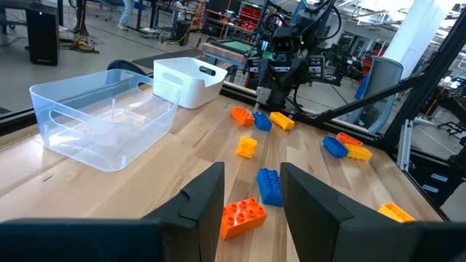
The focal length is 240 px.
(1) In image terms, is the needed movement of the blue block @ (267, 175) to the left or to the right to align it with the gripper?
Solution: left
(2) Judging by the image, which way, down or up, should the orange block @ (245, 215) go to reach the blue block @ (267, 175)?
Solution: up
